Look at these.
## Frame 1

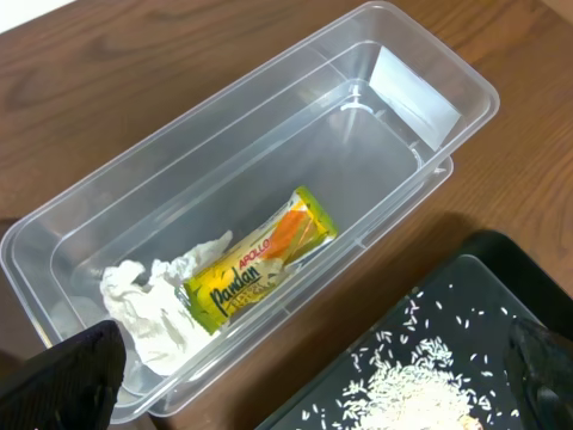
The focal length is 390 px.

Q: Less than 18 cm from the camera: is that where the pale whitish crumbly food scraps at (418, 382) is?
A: no
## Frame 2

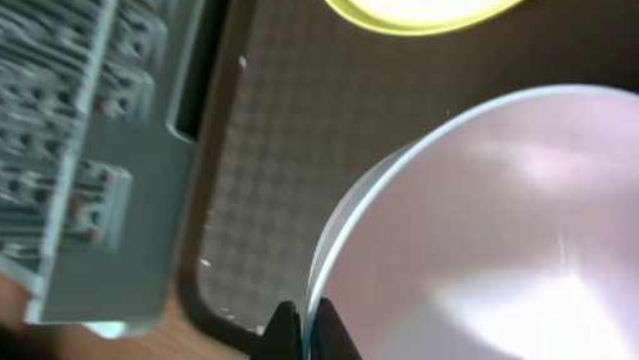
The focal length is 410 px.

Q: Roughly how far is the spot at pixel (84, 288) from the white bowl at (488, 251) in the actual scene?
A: 25.7 cm
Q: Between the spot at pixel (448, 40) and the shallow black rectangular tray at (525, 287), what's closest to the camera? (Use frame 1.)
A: the shallow black rectangular tray at (525, 287)
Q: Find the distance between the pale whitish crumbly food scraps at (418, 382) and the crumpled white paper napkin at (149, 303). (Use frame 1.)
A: 20.8 cm
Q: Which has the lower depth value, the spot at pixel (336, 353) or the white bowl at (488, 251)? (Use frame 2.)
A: the spot at pixel (336, 353)
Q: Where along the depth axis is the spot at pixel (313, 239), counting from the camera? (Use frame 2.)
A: 27.0 cm
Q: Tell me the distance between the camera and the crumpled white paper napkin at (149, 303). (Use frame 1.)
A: 28.2 cm
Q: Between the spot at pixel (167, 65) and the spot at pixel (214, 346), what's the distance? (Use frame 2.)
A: 21.0 cm
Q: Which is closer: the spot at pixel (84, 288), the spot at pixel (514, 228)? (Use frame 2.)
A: the spot at pixel (514, 228)
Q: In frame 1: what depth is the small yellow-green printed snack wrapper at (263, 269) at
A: 30.9 cm
